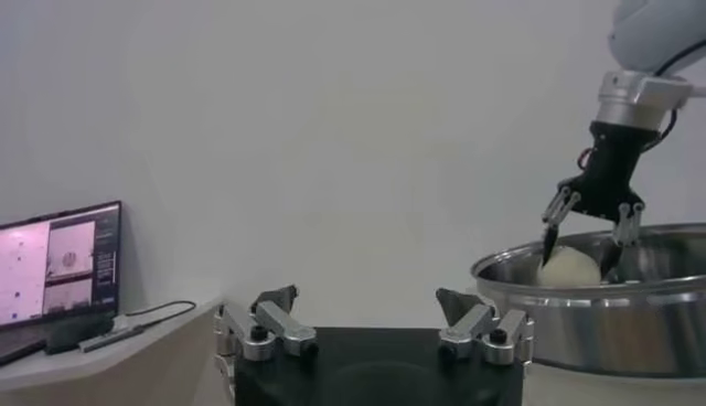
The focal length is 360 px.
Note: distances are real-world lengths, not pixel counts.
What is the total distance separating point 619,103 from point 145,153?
898 millimetres

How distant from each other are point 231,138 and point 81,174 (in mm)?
393

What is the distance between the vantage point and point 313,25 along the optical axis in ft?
2.575

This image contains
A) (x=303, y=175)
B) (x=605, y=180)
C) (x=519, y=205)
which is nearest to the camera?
(x=605, y=180)

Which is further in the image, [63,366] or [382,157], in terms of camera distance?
[382,157]

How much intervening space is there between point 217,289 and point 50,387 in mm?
476

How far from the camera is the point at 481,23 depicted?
0.728 meters

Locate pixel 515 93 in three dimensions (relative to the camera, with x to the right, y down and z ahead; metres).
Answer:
(0.321, -0.221, 0.718)

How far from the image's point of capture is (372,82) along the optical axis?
76.4 cm

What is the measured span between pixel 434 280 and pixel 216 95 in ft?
2.054

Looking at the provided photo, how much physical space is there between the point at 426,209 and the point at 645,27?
45.2cm

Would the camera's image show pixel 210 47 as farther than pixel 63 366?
Yes

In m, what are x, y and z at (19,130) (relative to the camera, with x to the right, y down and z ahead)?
(-0.835, -0.183, 0.896)

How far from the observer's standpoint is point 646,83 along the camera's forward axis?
36.2 centimetres

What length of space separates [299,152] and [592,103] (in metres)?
0.593

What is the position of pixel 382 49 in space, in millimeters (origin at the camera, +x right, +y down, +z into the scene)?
(58, -326, 761)

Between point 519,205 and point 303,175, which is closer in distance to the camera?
point 519,205

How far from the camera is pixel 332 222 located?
30.38 inches

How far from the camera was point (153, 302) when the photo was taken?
820 millimetres

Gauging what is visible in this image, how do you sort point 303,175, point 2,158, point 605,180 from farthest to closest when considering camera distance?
point 2,158
point 303,175
point 605,180

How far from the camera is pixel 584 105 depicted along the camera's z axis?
0.697 meters

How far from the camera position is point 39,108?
890 millimetres

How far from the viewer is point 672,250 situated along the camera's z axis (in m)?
0.459
